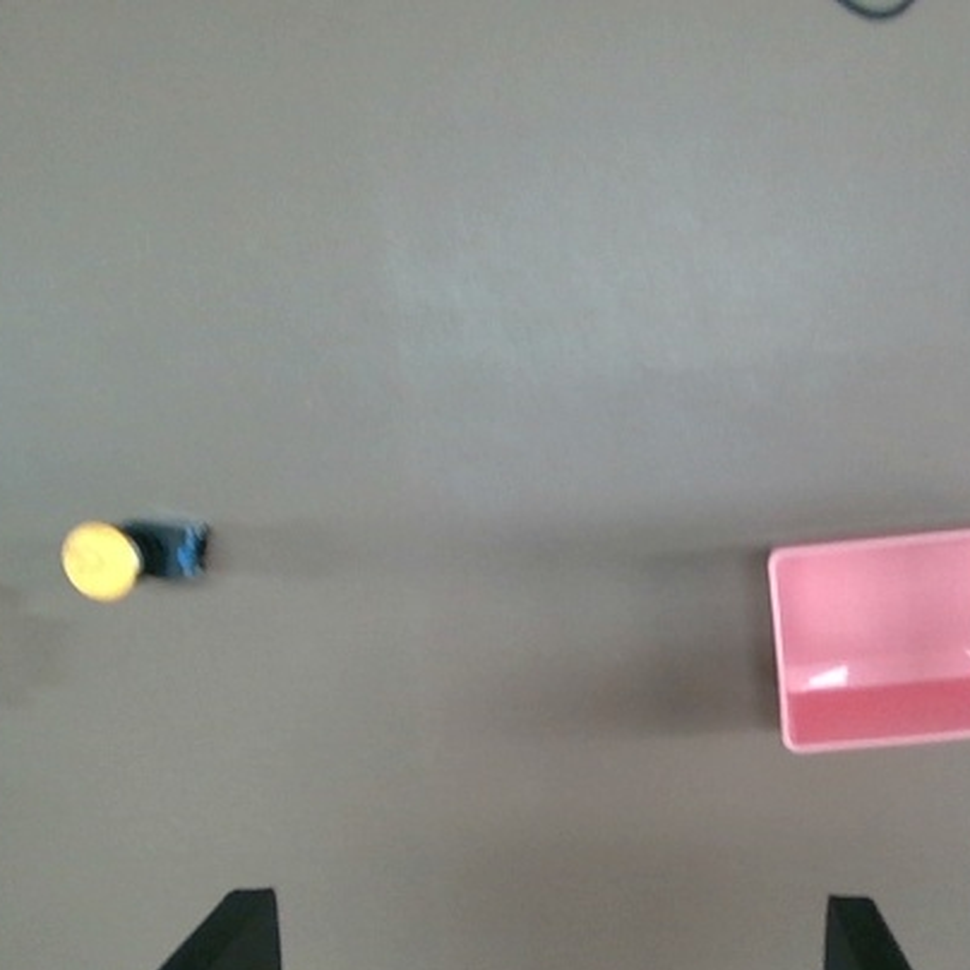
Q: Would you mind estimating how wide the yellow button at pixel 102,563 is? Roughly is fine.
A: 4 centimetres
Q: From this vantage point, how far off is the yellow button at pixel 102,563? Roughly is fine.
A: 48 centimetres
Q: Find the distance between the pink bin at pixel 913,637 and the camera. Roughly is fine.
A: 54 centimetres
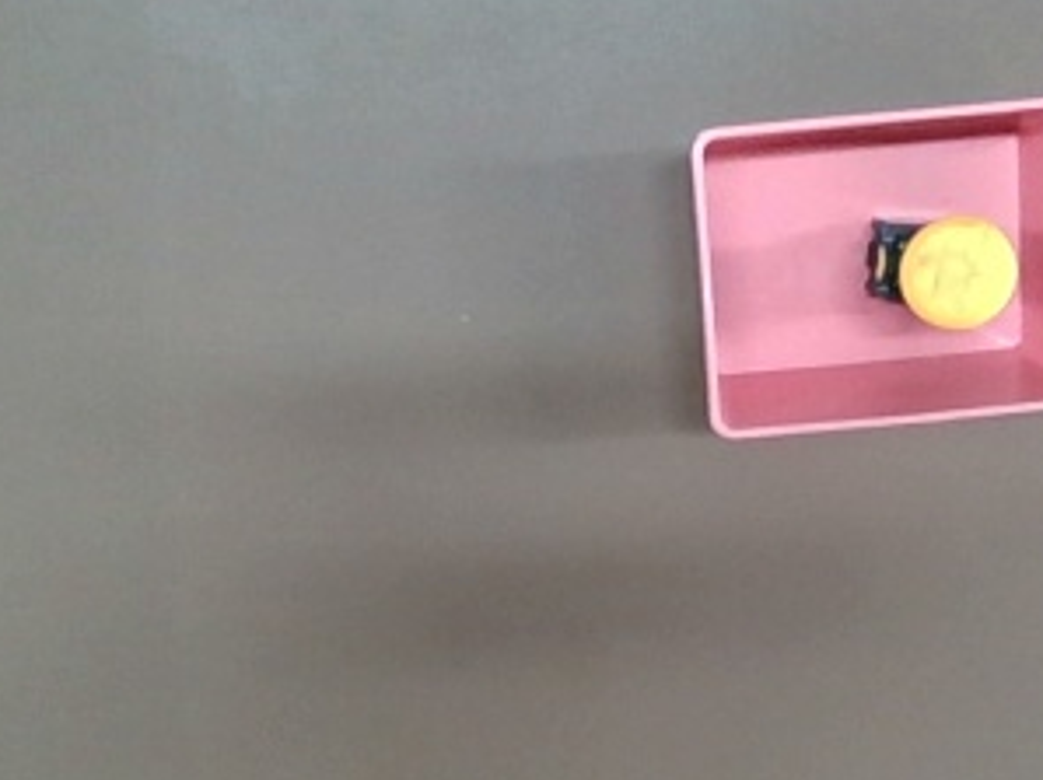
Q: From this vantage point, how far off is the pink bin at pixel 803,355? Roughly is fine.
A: 54 centimetres
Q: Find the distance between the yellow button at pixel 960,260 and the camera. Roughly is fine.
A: 46 centimetres
